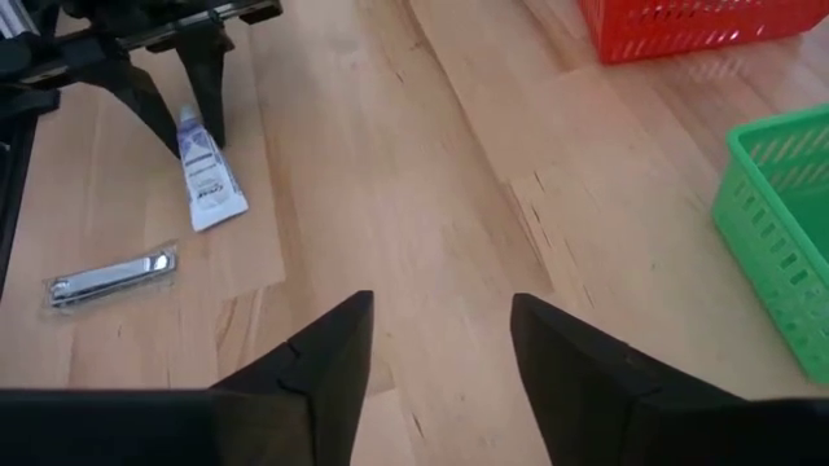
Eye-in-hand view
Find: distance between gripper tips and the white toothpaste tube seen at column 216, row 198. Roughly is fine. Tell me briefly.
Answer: Around 22 cm to the white toothpaste tube seen at column 216, row 198.
